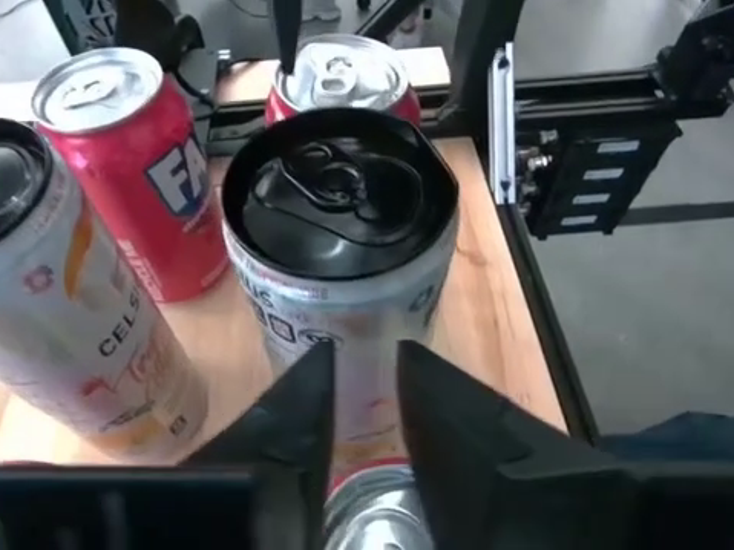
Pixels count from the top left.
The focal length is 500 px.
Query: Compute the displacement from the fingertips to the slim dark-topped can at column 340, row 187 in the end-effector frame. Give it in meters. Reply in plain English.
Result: Looks like 0.007 meters left, 0.036 meters up and 0.016 meters forward.
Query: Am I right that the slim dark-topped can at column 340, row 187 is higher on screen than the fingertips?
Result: Yes.
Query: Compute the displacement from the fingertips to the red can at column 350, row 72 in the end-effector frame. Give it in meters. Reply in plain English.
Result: Looks like 0.001 meters left, 0.065 meters up and 0.113 meters forward.
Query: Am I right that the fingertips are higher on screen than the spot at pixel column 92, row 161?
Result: No.
